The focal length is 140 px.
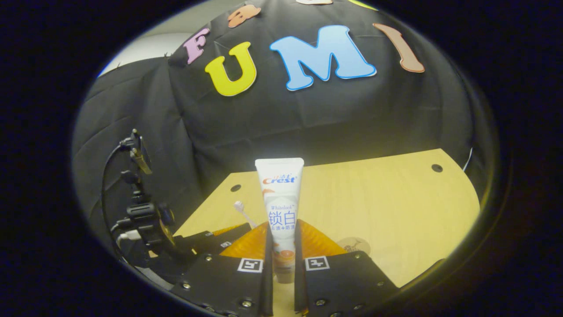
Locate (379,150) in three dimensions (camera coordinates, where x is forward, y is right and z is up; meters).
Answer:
(0.454, 0.380, 0.051)

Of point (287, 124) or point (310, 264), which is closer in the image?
point (310, 264)

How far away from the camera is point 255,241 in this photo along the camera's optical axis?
0.317ft

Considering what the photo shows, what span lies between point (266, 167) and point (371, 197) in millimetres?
323

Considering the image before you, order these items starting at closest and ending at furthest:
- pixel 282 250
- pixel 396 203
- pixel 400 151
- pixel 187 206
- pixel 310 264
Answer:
pixel 310 264, pixel 282 250, pixel 396 203, pixel 400 151, pixel 187 206

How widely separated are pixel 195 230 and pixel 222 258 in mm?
422

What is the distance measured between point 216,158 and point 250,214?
476 mm

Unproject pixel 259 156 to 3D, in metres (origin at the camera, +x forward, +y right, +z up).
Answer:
(0.677, -0.111, 0.033)

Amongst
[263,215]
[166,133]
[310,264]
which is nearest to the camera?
[310,264]

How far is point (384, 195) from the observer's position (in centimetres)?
28.8

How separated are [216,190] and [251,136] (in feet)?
1.065

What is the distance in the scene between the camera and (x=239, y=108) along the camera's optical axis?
0.579m

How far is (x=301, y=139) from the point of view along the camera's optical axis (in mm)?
564

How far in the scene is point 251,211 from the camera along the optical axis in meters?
0.393

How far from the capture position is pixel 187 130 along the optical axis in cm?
68.5

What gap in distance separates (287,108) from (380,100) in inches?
14.04

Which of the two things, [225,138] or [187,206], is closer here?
[225,138]

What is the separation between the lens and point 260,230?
4.62 inches

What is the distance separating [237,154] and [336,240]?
61.2cm

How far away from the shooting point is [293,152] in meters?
0.611

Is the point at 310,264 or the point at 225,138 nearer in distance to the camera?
the point at 310,264

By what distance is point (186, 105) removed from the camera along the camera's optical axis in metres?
0.608

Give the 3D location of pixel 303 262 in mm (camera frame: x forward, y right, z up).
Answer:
(66, 13, -70)
